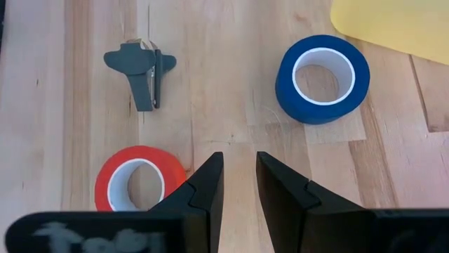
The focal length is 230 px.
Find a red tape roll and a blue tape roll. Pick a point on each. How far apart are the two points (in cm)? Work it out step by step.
Red tape roll: pixel (113, 200), depth: about 16.0 cm
Blue tape roll: pixel (326, 51), depth: about 16.1 cm
Offset across the image: about 18.4 cm
Depth offset = 16.1 - 16.0 = 0.1 cm
Distance = sqrt(offset across the image^2 + depth offset^2) = sqrt(18.4^2 + 0.1^2) = 18.4 cm
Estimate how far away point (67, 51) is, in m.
0.21
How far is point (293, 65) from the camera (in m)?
0.16
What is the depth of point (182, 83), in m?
0.19
